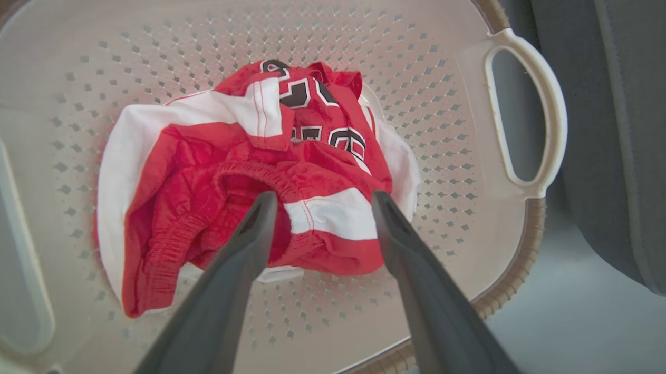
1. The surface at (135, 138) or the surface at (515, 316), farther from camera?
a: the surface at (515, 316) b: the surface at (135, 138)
a: the surface at (515, 316)
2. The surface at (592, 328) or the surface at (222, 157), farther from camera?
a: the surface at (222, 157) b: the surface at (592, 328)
b: the surface at (592, 328)
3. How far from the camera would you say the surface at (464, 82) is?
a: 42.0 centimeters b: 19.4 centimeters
b: 19.4 centimeters
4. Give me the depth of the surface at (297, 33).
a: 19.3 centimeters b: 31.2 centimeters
a: 19.3 centimeters
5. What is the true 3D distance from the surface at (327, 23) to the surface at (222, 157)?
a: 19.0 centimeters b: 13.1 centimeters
b: 13.1 centimeters
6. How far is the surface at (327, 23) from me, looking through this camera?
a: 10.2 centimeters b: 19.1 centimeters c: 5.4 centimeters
b: 19.1 centimeters
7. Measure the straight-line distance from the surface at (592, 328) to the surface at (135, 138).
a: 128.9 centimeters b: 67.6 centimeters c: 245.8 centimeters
b: 67.6 centimeters
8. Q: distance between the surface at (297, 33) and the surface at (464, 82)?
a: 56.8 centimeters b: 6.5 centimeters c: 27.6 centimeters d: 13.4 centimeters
d: 13.4 centimeters
